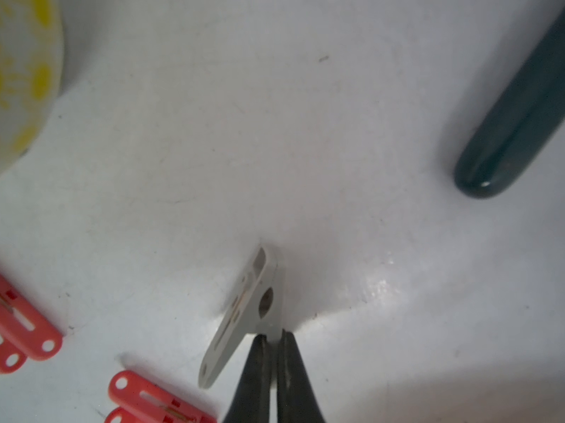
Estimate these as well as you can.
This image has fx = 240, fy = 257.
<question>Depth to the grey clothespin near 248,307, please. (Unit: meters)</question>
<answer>Close to 0.082 meters.</answer>
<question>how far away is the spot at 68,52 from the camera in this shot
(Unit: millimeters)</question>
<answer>About 74 millimeters from the camera.</answer>
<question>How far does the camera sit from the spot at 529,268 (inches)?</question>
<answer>Looks like 3.3 inches.</answer>
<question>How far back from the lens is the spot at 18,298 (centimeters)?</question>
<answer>I'd say 10.5 centimeters.</answer>
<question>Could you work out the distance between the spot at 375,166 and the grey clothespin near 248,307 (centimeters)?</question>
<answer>Approximately 6.1 centimeters.</answer>
